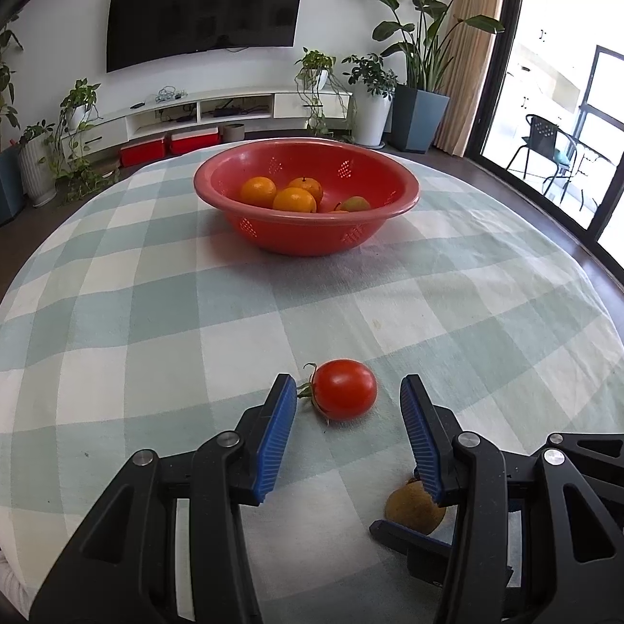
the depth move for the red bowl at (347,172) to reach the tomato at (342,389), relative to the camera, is closer
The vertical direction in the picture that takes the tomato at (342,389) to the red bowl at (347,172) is up.
